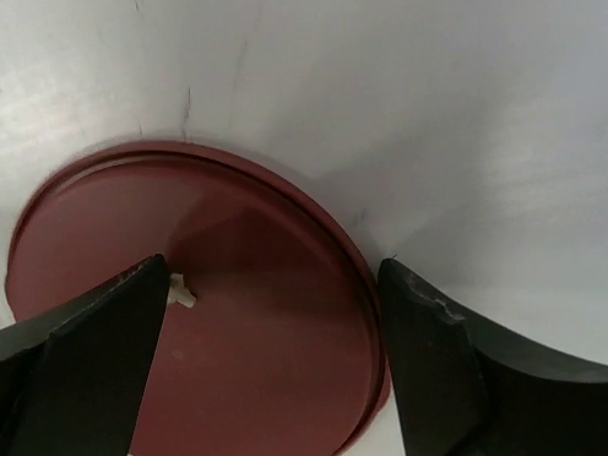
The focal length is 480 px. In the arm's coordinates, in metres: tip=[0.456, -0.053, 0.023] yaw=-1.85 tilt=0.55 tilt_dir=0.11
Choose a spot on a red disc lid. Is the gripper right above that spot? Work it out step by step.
Red disc lid: at (269, 380)
Going straight down, the gripper lands at: (271, 268)
Offset right in the picture ≈ -0.001 m
Offset up in the picture ≈ -0.043 m
Picture right, in the arm's axes = (cos(yaw), sin(yaw)) = (cos(-1.85), sin(-1.85)) = (-0.276, -0.961)
Picture up, in the arm's axes = (-sin(yaw), cos(yaw)) = (0.961, -0.276)
Move = offset right * picture right + offset up * picture up = -0.001 * (-0.276, -0.961) + (-0.043) * (0.961, -0.276) = (-0.041, 0.013) m
Target = tip + move = (0.456, -0.053) + (-0.041, 0.013) = (0.415, -0.040) m
Length of the move = sqrt((-0.041)^2 + 0.013^2) = 0.043 m
Lined up (within 0.02 m)? 0.043 >= 0.02, so no
